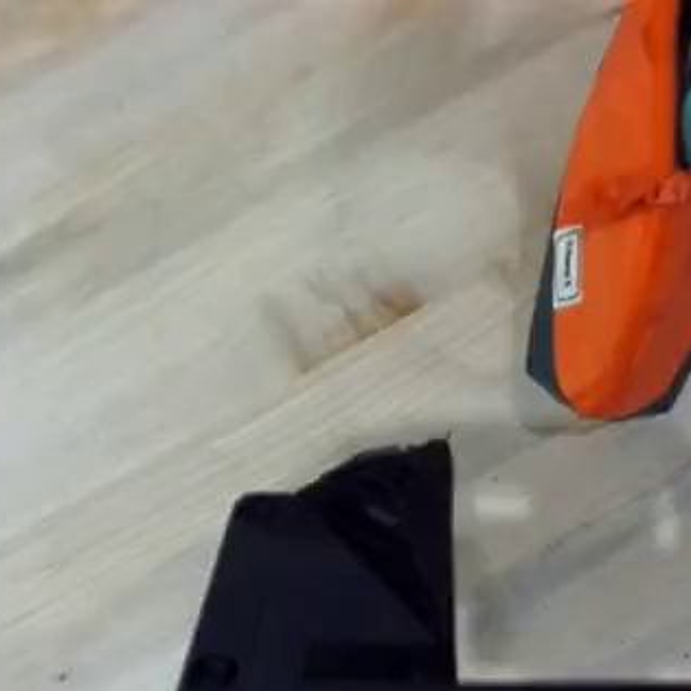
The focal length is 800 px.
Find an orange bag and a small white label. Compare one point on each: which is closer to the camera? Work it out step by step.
Orange bag: pixel (661, 222), depth ≈ 32.2 cm
Small white label: pixel (567, 238), depth ≈ 37.4 cm
Comparison: 32.2 < 37.4
Closer to the camera: orange bag
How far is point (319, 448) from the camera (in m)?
0.407
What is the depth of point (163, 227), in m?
0.423
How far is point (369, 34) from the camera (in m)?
0.434
